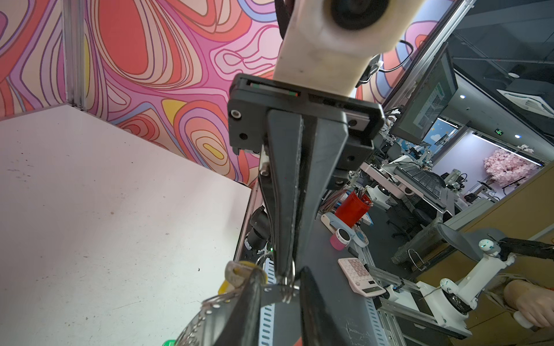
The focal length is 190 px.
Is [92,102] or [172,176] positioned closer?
[172,176]

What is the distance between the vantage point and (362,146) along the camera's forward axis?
134mm

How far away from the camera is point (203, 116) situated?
737 mm

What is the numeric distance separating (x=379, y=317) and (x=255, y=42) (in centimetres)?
91.5

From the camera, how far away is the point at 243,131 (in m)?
0.131

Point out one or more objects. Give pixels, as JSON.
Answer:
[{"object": "small ring", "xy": [288, 286]}]

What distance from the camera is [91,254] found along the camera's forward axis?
1.320ft

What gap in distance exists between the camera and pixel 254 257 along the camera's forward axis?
0.555m

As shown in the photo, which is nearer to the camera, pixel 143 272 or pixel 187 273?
pixel 143 272

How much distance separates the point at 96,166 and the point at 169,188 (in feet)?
0.643

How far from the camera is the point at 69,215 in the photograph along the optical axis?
1.427 ft

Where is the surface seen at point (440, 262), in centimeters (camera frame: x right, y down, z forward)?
(145.3, 78.2, 174.4)

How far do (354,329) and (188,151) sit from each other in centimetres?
82.2

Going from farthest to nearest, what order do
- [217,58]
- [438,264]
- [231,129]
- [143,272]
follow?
[438,264], [217,58], [143,272], [231,129]

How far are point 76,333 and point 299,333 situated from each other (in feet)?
1.417

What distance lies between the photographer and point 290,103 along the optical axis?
4.42 inches

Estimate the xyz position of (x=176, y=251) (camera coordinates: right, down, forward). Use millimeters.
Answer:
(-257, 191, 485)

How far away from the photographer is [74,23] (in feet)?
2.003
